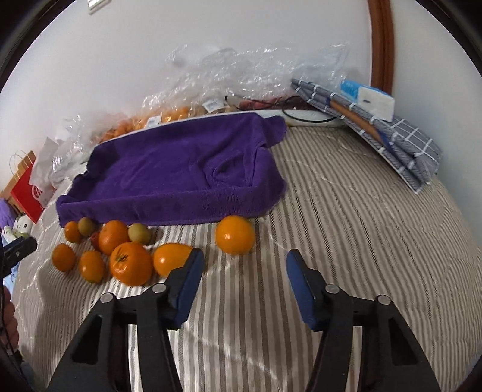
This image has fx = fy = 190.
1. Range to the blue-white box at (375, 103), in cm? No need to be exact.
26 cm
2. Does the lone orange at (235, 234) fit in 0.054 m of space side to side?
yep
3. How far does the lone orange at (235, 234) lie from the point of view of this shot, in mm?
151 mm
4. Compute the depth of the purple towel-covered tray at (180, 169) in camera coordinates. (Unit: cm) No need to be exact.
26 cm
